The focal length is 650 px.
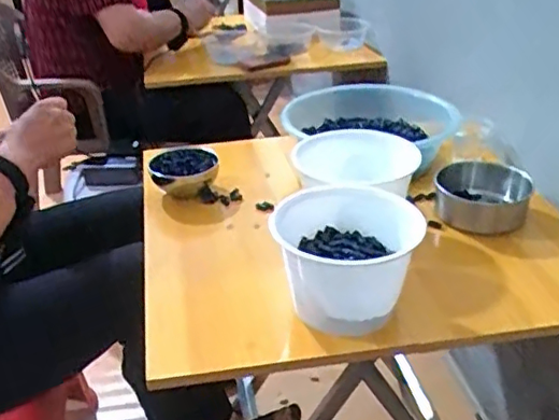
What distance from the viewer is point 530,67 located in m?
1.12

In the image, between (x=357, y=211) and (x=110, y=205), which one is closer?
(x=357, y=211)

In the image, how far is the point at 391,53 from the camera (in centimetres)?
179.0

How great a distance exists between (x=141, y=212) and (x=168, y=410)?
0.34 metres

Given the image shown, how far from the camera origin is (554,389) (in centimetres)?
110.7

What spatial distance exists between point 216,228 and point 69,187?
97.7 cm

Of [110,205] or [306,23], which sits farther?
[306,23]

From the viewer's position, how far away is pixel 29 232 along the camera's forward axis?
1.00 metres

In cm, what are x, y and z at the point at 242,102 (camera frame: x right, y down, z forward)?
(-11.4, -32.7, 197.1)

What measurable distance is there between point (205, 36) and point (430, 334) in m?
1.41

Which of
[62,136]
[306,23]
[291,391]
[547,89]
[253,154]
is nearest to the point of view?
[62,136]

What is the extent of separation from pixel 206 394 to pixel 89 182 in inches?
35.96

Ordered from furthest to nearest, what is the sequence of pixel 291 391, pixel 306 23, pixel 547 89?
pixel 306 23 > pixel 291 391 > pixel 547 89

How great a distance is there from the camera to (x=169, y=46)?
1.87 m

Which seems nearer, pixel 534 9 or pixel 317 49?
pixel 534 9

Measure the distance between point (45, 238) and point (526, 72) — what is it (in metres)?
0.86

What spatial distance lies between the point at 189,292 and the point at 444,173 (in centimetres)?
42.8

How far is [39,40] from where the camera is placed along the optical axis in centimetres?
262.6

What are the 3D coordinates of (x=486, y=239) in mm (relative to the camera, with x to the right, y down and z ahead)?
(291, 42, 925)

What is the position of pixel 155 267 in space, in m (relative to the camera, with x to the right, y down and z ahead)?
(-0.194, 0.090, 1.003)

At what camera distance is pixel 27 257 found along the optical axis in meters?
1.00

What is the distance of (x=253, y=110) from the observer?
2.00 meters

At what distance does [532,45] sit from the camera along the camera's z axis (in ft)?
3.62
